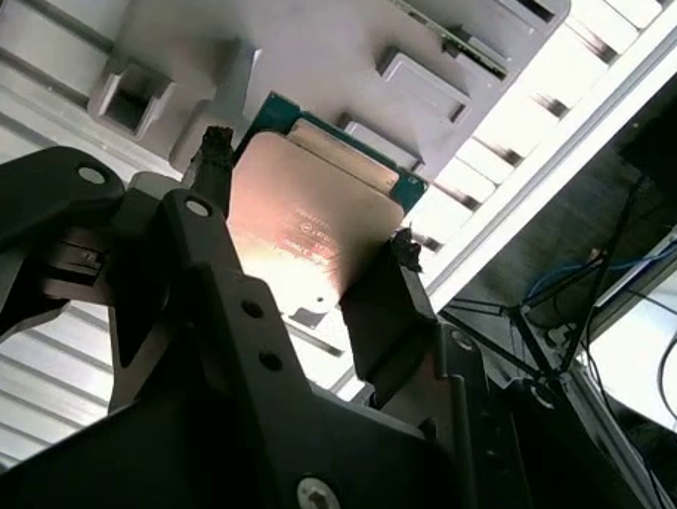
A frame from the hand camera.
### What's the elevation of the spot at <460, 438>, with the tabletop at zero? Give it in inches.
12.1

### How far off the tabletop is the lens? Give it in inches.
14.4

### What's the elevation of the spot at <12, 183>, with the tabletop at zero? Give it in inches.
11.1

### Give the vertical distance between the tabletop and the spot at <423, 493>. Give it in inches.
12.4

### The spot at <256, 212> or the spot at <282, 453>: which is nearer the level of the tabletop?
spot at <256, 212>

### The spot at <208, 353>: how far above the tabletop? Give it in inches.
12.1

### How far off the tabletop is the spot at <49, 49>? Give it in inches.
0.0

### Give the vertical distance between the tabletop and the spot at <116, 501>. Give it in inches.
13.0

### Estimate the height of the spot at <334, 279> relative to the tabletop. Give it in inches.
9.5

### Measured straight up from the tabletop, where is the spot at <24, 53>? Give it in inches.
0.0

